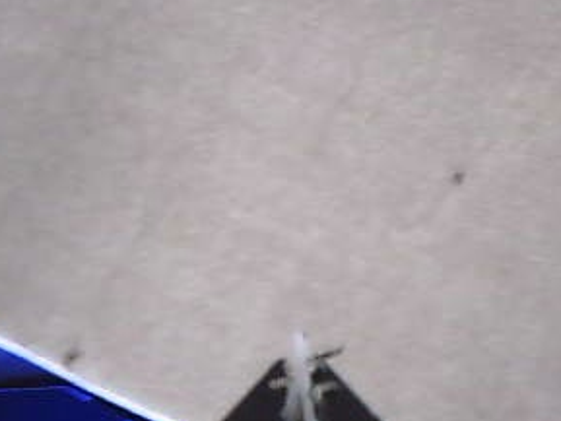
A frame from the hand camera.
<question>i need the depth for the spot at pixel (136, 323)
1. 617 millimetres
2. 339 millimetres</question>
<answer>2.</answer>
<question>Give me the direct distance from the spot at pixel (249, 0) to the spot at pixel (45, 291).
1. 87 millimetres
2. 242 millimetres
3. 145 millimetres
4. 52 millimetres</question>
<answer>3.</answer>
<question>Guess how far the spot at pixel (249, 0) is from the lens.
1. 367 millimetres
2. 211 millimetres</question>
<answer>1.</answer>
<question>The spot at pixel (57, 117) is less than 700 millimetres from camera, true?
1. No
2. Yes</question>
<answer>2.</answer>
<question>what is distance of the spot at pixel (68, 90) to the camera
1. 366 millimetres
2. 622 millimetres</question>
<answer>1.</answer>
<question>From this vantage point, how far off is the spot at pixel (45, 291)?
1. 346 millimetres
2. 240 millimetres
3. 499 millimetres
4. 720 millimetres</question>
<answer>1.</answer>
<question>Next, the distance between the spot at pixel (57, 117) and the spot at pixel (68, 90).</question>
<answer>13 millimetres.</answer>
